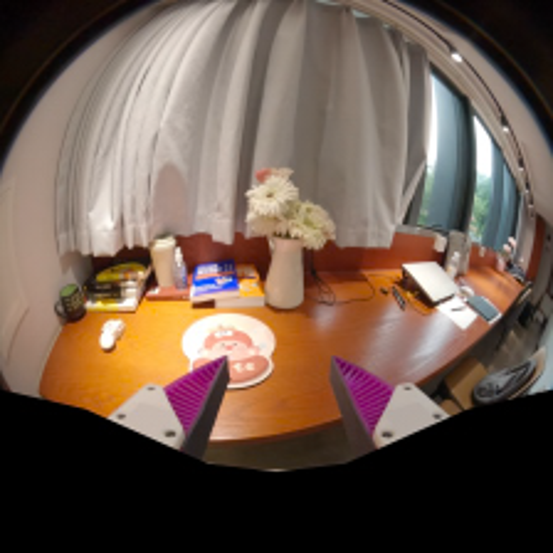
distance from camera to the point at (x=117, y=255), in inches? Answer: 25.8 inches or so.
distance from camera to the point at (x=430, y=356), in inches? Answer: 18.7 inches or so.
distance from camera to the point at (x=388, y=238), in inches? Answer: 29.4 inches or so.
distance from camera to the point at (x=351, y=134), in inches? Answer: 21.5 inches or so.
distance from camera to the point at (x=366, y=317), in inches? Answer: 25.2 inches or so.
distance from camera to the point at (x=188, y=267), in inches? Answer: 29.7 inches or so.
